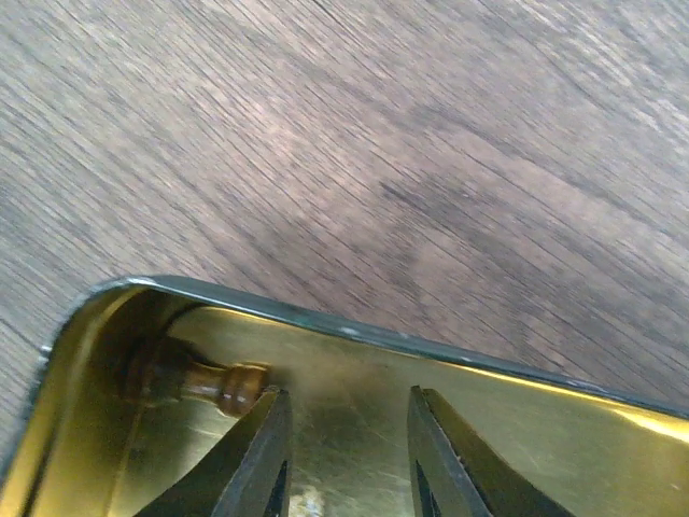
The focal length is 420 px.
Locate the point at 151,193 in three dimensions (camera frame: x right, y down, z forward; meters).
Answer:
(-0.060, -0.021, 0.127)

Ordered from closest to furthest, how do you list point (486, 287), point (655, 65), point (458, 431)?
point (458, 431)
point (486, 287)
point (655, 65)

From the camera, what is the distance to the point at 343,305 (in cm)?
12.5

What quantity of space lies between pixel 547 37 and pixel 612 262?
8.3 cm

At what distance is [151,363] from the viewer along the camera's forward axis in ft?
0.370

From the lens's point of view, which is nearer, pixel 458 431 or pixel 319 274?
pixel 458 431

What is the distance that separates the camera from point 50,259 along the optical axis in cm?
12.0

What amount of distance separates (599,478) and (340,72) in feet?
0.485

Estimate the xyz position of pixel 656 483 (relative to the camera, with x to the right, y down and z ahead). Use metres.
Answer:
(0.090, 0.065, 0.122)

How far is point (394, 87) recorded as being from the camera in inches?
5.53

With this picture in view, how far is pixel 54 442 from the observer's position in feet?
0.299

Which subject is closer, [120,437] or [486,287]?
[120,437]

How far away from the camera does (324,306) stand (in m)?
0.125

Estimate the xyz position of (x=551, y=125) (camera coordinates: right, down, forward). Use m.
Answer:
(0.069, -0.047, 0.143)

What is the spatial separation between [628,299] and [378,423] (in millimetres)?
89

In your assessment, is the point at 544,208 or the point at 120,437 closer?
the point at 120,437

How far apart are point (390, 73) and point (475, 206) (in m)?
0.053

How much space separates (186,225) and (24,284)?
48mm

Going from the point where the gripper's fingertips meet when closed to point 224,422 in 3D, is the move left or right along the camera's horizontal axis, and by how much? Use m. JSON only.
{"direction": "left", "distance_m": 0.035}

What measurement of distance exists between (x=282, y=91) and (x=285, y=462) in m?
0.110

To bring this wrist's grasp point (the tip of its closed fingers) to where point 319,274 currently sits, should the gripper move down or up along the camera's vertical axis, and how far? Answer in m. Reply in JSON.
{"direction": "up", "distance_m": 0.031}

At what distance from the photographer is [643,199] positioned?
0.140 meters

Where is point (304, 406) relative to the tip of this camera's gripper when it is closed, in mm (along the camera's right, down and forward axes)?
(-13, 6, 23)

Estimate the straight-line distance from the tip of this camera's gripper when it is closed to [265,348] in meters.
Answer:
0.036

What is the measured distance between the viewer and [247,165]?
13.1 centimetres

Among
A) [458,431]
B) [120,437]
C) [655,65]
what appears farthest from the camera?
[655,65]

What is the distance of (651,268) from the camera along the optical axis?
136mm
